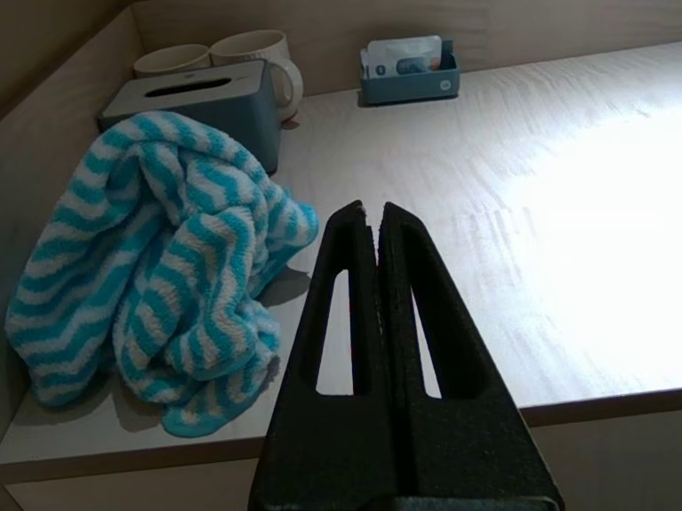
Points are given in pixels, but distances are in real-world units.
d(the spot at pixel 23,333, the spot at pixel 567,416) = 31.8 cm.
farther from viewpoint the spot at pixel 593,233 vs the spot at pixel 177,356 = The spot at pixel 593,233.
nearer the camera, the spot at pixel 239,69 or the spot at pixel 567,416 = The spot at pixel 567,416.
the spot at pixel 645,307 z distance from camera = 37.9 cm.
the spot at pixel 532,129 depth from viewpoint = 59.9 cm.
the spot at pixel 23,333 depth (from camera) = 33.5 cm.
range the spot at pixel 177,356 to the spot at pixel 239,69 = 36.1 cm.
